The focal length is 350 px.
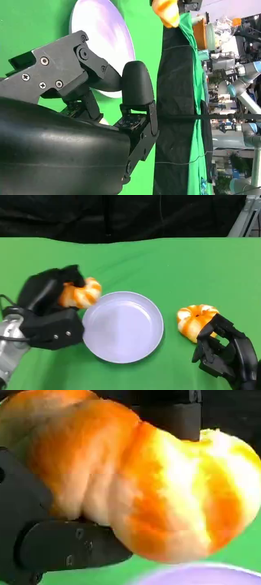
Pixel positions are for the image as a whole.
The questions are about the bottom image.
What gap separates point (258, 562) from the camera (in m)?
0.317

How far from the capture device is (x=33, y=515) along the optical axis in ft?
0.304

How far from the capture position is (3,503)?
85 mm

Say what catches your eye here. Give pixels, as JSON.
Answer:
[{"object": "bun", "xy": [142, 476]}]

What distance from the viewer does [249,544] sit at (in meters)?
0.337

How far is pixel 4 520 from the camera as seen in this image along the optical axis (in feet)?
0.282

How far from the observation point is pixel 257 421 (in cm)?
79.8

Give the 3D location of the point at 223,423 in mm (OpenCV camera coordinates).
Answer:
(227, -156, 832)

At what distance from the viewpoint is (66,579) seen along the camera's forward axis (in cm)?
25.6

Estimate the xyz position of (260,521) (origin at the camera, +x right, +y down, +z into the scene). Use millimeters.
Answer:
(141, 37, 377)

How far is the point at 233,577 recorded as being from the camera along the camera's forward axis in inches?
10.19
